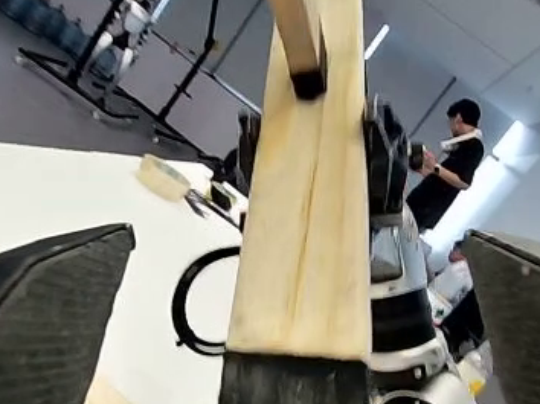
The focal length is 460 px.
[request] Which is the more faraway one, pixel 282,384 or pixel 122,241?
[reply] pixel 282,384
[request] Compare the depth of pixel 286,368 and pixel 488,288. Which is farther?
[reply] pixel 286,368
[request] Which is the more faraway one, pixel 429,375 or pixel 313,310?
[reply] pixel 429,375
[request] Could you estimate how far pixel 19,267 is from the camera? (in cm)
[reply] 6.8 centimeters
